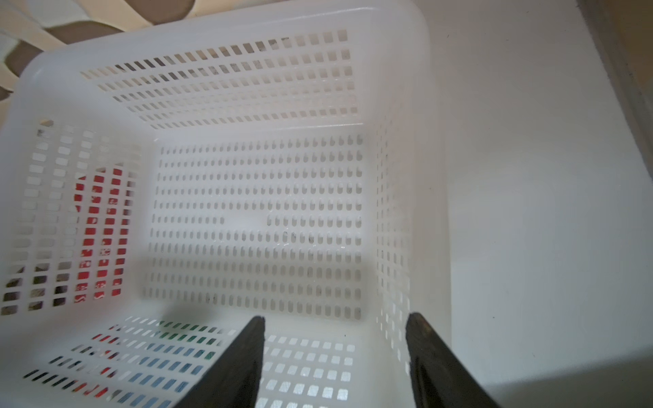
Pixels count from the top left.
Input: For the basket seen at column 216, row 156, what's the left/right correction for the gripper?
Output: 5.0 inches left
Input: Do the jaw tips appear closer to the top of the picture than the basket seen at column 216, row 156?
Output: no
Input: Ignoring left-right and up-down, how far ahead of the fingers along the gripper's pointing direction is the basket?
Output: roughly 7.5 inches
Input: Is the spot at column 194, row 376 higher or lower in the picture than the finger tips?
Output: lower
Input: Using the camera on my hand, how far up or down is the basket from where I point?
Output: 0.6 inches up
